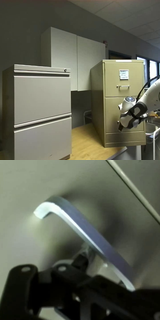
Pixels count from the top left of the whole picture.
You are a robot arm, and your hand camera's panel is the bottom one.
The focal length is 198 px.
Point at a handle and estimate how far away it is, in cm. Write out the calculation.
Location: (91, 237)
Opposite edges: (43, 201), (132, 272)
Size in the image = √((132 − 43)² + (272 − 201)²) = 114 px
Actual size ≈ 8.0 cm
Distance = focal length × actual size / size in the image = 198 × 8.0 / 114 = 13.9 cm
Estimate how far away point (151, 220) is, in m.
0.22
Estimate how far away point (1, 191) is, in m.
0.14
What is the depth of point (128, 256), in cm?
18.7
